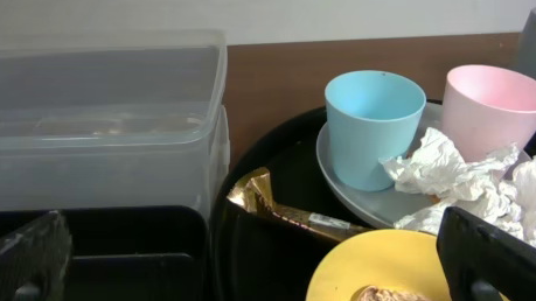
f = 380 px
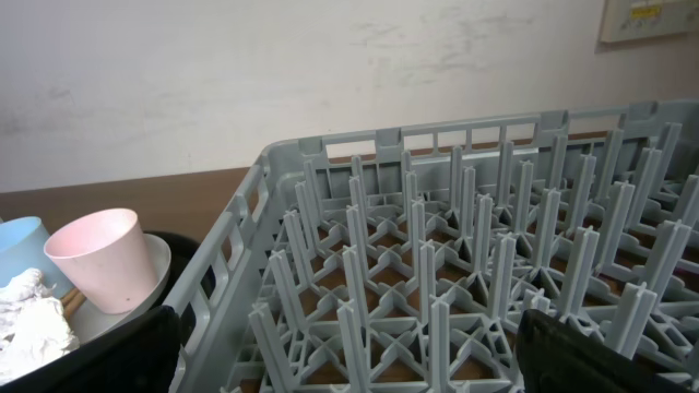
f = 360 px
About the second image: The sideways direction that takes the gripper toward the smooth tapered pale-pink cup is left.
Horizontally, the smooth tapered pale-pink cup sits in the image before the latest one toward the right.
